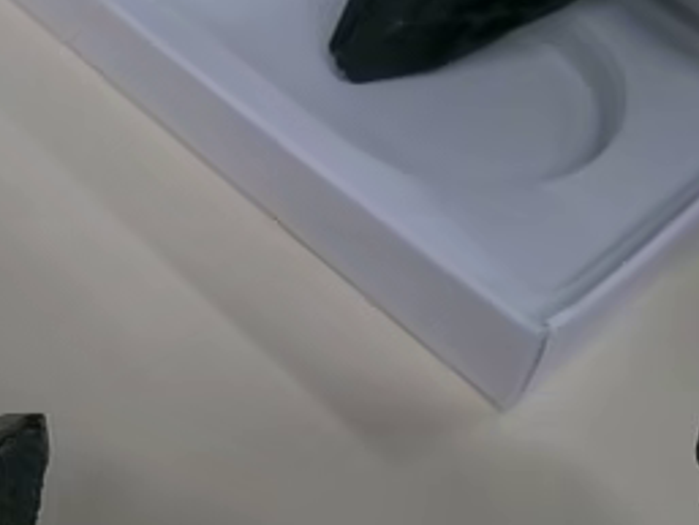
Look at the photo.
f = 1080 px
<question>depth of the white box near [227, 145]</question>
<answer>18.4 cm</answer>
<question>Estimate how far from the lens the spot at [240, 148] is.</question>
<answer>18.2 cm</answer>
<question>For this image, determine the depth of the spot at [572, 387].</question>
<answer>16.6 cm</answer>
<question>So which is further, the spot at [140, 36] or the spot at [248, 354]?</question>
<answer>the spot at [140, 36]</answer>
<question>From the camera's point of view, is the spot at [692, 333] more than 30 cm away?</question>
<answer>no</answer>
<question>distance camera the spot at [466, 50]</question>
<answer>20.5 cm</answer>
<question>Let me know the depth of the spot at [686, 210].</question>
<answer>18.0 cm</answer>
